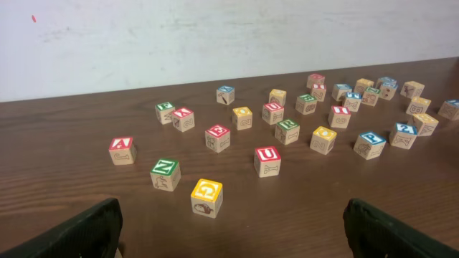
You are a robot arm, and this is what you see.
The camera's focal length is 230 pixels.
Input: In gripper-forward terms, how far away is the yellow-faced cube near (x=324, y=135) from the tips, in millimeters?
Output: 254 millimeters
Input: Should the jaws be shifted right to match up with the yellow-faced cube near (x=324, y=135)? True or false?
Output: true
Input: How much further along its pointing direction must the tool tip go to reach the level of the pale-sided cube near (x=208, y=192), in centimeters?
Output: 14.1 centimeters
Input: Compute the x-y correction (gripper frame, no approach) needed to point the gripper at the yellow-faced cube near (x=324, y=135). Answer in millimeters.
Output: right: 147 millimeters; down: 98 millimeters
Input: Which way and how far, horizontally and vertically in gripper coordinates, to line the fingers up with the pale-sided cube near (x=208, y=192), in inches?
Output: left: 1.0 inches; down: 4.5 inches
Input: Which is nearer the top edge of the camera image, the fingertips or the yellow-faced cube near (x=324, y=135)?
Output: the yellow-faced cube near (x=324, y=135)
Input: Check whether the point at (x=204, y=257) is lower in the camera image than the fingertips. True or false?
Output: true
